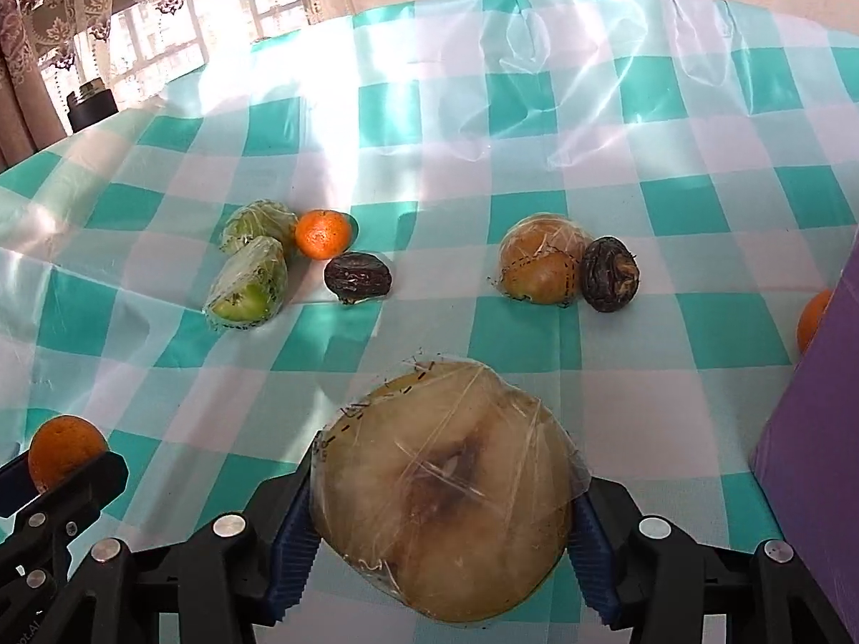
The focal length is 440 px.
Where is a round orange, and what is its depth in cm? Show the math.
Pixel: (321, 230)
Edges: (321, 259), (324, 209)
Apparent span = √((324 − 321)² + (259 − 209)²) = 50 px
Actual span ≈ 3.6 cm
Depth = focal length × actual span ÷ apparent span = 440 × 3.6 ÷ 50 = 31.7 cm
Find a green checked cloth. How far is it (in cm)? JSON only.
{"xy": [719, 137], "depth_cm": 26.9}
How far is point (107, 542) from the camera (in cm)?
6.2
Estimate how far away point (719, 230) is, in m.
0.25
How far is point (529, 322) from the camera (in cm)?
22.8
